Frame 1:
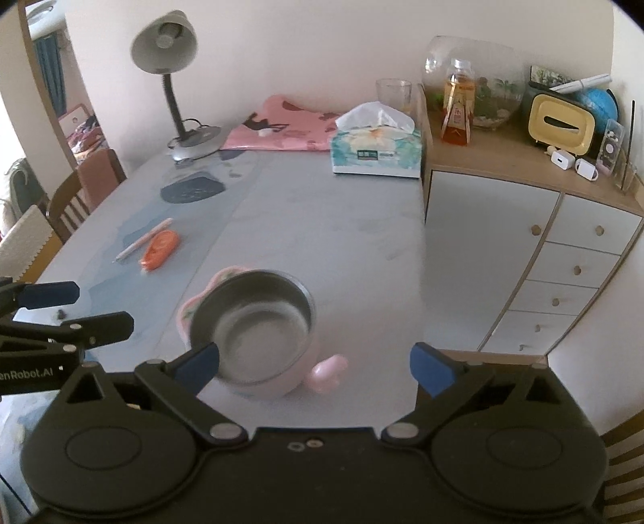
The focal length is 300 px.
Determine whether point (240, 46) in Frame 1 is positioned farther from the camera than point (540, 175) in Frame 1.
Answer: yes
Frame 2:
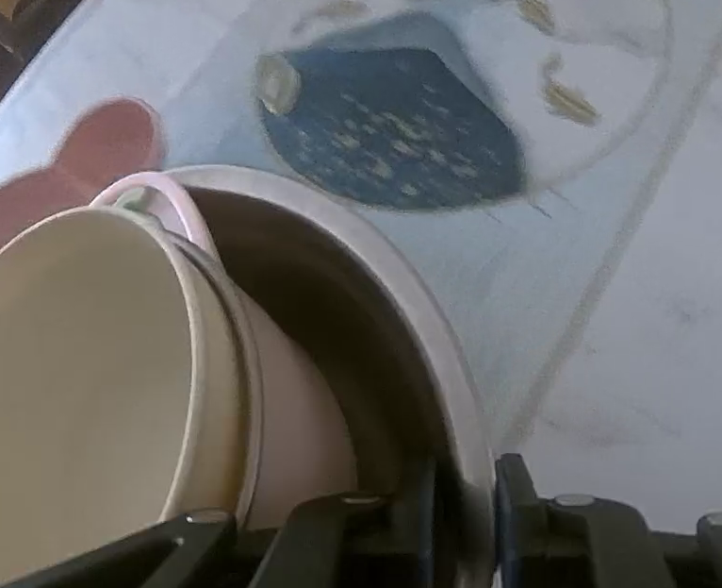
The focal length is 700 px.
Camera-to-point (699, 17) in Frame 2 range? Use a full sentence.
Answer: The camera depth at point (699, 17) in Frame 2 is 13.2 inches.
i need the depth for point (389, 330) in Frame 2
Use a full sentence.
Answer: The camera sees point (389, 330) in Frame 2 at a depth of 5.6 inches.
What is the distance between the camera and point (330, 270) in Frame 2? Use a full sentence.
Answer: The distance from the camera to point (330, 270) in Frame 2 is 5.9 inches.
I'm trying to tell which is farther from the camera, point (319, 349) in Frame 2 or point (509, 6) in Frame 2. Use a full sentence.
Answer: Of point (319, 349) in Frame 2 and point (509, 6) in Frame 2, the one farther from the camera is point (509, 6) in Frame 2.
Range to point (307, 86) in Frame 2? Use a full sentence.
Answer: The z-distance from the camera to point (307, 86) in Frame 2 is 15.9 inches.
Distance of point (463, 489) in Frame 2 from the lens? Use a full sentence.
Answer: From the lens, point (463, 489) in Frame 2 is about 4.8 inches away.
